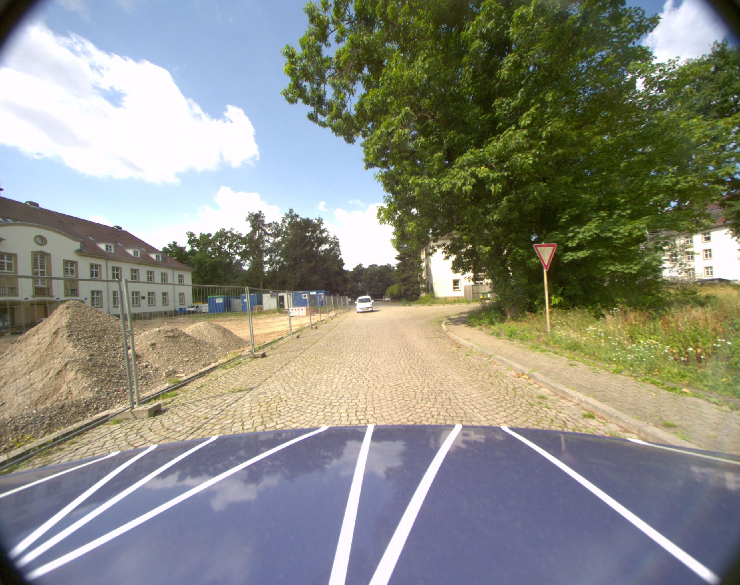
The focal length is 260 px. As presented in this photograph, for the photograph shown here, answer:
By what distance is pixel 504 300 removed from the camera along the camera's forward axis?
34.3 feet

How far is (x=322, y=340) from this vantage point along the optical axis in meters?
10.7

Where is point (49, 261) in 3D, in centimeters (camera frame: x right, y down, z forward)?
(-3863, -406, 3119)

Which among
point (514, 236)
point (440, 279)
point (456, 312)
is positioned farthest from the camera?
point (440, 279)

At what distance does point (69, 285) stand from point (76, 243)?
564 centimetres

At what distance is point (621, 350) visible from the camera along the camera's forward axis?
491 cm

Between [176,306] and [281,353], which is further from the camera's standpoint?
[176,306]

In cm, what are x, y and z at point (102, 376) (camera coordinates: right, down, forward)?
(-550, 165, 532)

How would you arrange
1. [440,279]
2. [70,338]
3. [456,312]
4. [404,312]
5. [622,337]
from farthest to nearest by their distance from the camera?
1. [440,279]
2. [404,312]
3. [456,312]
4. [70,338]
5. [622,337]

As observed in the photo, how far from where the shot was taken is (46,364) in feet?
19.1

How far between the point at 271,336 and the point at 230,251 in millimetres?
66705

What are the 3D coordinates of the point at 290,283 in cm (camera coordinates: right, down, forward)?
(-1839, -280, 5920)

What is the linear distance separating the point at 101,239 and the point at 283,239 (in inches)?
1127

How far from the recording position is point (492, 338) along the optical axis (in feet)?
29.6

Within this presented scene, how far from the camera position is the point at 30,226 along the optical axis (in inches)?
1162

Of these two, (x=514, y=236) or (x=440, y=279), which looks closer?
(x=514, y=236)

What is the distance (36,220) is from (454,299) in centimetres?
5736

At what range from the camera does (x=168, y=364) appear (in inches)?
262

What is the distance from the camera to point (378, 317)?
2161cm

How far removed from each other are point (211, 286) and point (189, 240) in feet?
46.1

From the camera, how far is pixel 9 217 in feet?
101

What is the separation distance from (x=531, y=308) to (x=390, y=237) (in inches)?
263

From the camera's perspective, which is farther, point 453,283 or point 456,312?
point 453,283
